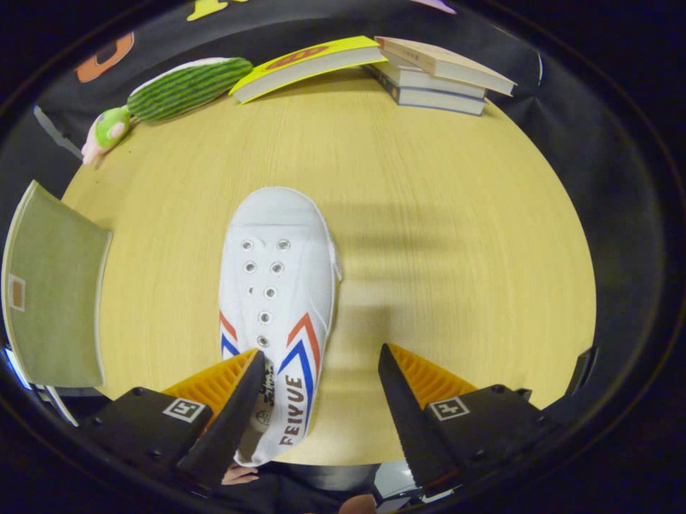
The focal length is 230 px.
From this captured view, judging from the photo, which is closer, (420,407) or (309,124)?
(420,407)

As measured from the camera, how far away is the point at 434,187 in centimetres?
21.5

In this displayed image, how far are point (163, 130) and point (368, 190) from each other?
17.88 inches

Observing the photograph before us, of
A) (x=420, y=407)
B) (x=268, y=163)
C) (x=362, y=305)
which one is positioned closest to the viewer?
(x=420, y=407)

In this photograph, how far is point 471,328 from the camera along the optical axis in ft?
0.571

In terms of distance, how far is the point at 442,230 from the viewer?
0.659ft

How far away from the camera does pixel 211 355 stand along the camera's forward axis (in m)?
0.170

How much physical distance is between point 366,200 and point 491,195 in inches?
5.91

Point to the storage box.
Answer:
[54,286]

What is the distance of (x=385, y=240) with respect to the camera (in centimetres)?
19.9

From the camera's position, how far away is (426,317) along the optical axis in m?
0.179

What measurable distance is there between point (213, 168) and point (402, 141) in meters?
0.236

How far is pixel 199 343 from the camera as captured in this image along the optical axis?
0.173 meters

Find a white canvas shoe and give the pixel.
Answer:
(276, 235)

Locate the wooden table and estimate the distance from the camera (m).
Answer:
(439,214), 0.206 m

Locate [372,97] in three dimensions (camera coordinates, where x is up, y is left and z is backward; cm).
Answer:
(28.2, -5.5, -26.9)

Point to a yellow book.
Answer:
[304,62]

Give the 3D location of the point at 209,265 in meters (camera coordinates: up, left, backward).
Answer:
(-0.009, 0.130, -0.197)

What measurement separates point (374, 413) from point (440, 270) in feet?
0.512

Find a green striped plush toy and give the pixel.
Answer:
(179, 89)

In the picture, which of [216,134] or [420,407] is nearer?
[420,407]

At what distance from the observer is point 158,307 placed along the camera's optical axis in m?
0.184
